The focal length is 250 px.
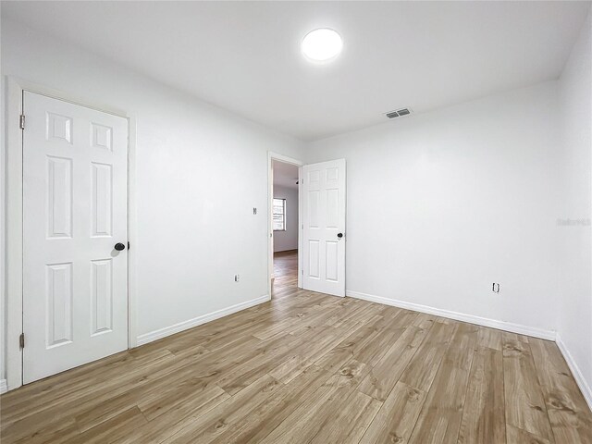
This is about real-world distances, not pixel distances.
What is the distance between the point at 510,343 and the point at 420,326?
775 mm

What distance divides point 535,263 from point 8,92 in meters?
4.66

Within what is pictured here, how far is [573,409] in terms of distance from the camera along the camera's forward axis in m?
1.54

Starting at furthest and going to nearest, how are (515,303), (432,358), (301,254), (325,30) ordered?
(301,254), (515,303), (432,358), (325,30)

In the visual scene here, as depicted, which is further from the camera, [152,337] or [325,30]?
[152,337]

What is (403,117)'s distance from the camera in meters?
3.29

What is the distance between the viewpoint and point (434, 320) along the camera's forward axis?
2926mm

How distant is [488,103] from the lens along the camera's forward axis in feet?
9.02

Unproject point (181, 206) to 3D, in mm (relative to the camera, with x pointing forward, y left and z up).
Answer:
(2660, 1236, 165)

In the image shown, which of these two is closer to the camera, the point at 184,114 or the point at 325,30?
the point at 325,30

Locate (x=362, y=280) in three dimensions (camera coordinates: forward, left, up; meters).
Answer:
(3.75, -1.01, -0.90)

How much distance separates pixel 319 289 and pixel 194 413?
277cm

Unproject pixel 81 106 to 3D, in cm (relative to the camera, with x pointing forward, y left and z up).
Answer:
(200, 174, 94)

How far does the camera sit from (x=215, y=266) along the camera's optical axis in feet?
9.78

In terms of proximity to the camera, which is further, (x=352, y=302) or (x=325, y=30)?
(x=352, y=302)

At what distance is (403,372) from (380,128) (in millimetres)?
3031

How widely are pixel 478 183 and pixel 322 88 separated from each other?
6.77ft

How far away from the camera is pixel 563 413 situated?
1.51 meters

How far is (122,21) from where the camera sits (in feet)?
5.67

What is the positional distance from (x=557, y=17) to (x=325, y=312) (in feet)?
10.8

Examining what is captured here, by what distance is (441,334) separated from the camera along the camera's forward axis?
8.43 feet

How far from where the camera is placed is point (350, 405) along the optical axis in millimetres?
1579

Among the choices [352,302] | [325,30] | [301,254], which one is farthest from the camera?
[301,254]
